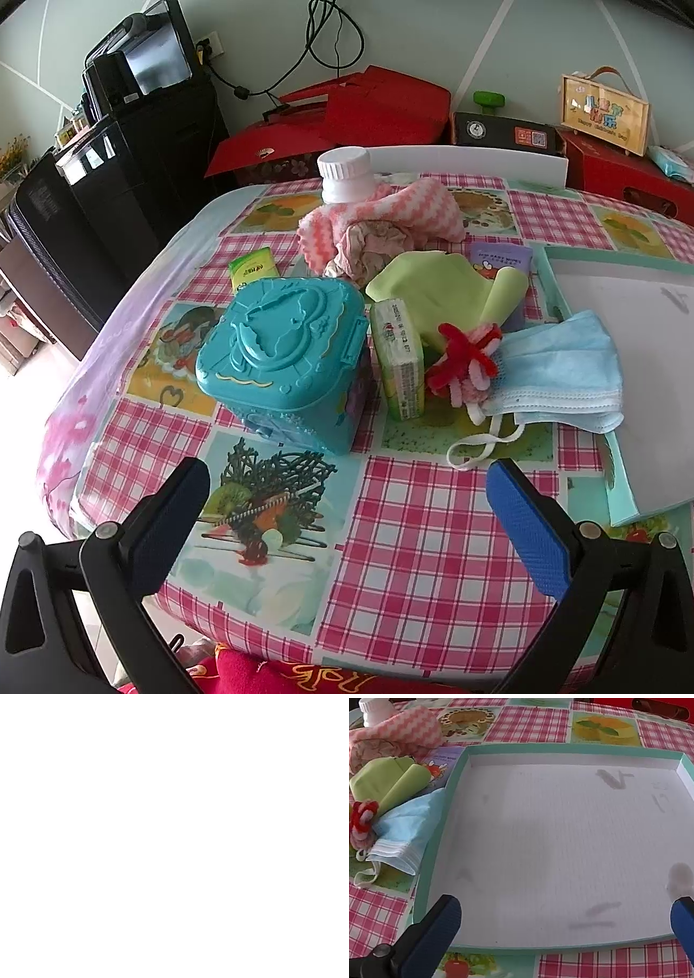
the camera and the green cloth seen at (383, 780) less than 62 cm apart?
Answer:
Yes
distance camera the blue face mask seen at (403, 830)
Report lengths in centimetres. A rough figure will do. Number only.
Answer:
19
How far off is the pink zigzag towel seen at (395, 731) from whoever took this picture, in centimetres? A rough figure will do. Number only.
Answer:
29
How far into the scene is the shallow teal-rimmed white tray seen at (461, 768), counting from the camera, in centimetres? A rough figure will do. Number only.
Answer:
27
